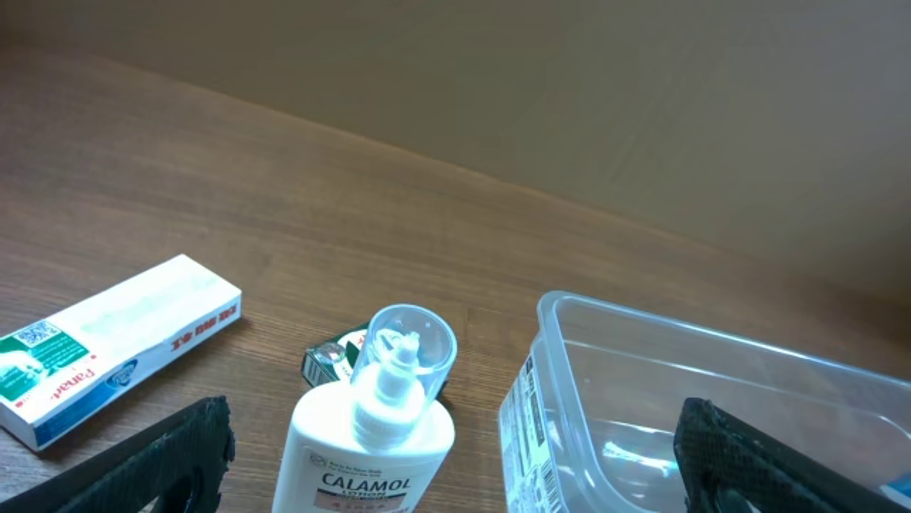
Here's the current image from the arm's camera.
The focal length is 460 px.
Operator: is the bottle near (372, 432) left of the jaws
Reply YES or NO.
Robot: YES
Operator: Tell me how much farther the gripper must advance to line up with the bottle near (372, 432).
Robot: 1.6 in
